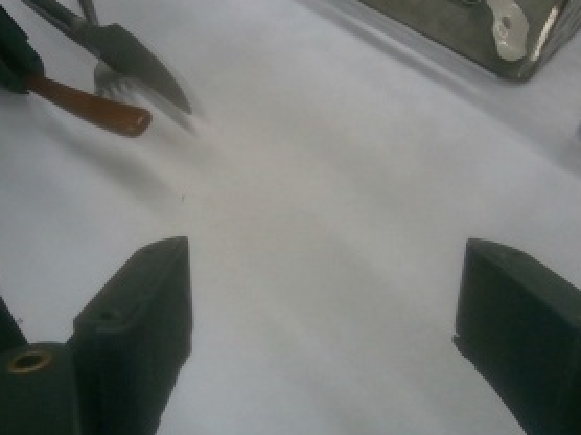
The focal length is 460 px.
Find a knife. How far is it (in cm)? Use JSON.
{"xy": [115, 47], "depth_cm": 28.1}
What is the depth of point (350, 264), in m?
0.207
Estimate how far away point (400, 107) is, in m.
0.244
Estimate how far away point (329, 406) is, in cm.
18.1
